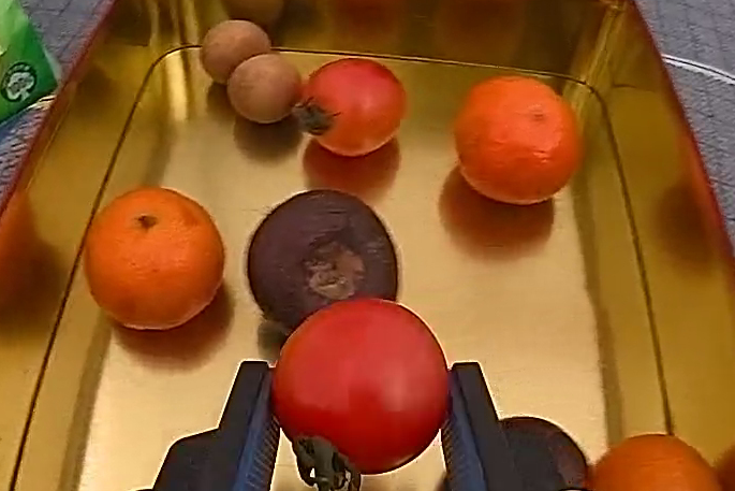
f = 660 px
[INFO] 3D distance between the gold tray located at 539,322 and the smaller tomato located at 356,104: 8.6 cm
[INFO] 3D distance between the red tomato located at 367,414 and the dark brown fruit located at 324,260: 6.9 cm
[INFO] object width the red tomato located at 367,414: 2.9 cm
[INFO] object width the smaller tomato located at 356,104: 3.3 cm
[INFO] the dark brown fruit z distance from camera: 16.5 cm
